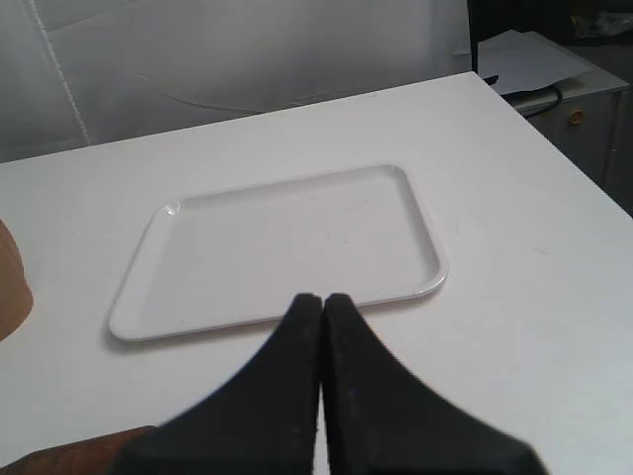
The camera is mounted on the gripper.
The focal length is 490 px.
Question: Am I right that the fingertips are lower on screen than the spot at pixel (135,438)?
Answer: no

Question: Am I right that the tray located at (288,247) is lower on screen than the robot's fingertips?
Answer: no

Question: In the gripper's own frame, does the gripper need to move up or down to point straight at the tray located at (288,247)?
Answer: down

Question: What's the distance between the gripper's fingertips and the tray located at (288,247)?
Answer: 32.2 centimetres

